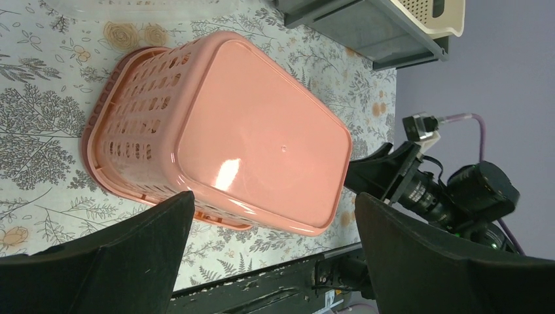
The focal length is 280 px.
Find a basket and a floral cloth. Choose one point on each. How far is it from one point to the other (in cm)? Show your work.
Basket: at (209, 125), depth: about 22.6 cm
Floral cloth: at (62, 52), depth: about 30.3 cm
Offset in the image plane: about 20.2 cm
Depth offset = 30.3 - 22.6 = 7.7 cm
Total distance = sqrt(offset in the image plane^2 + depth offset^2) = sqrt(20.2^2 + 7.7^2) = 21.6 cm
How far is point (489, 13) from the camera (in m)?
0.722
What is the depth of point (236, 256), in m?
0.464
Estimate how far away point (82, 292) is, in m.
0.064
